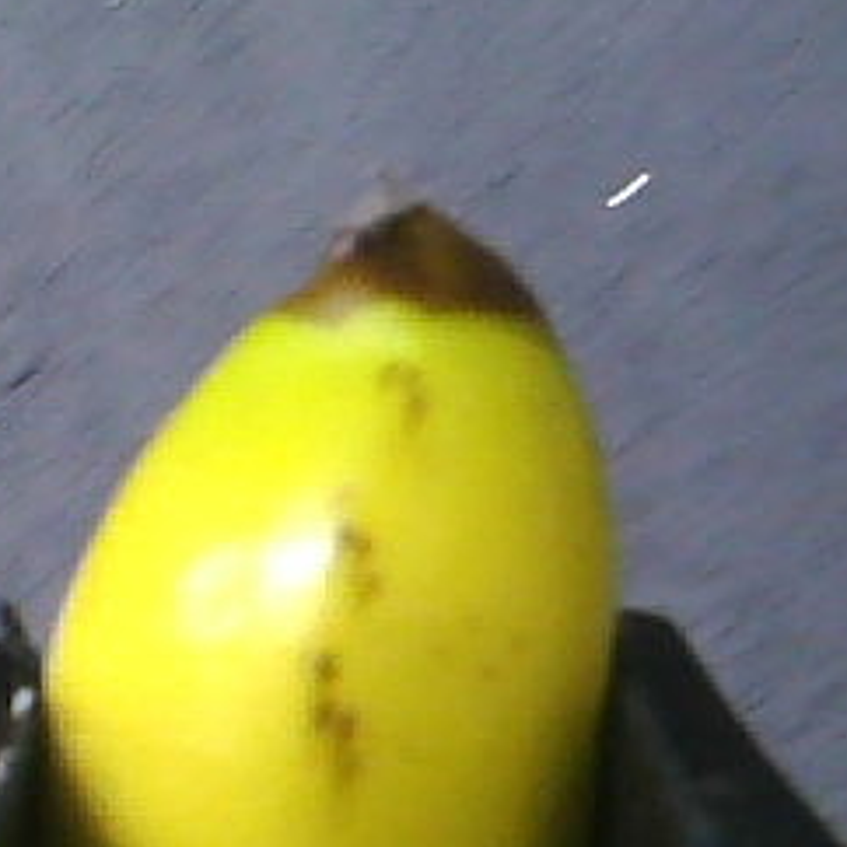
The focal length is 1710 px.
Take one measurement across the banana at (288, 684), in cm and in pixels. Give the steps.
Actual size ~ 3.2 cm
Edges: (46, 669), (598, 705)
Size in pixels = sqrt((598 - 46)**2 + (705 - 669)**2) = 553 px
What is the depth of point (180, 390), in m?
0.447
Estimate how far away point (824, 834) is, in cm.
8.5
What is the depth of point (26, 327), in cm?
48.2
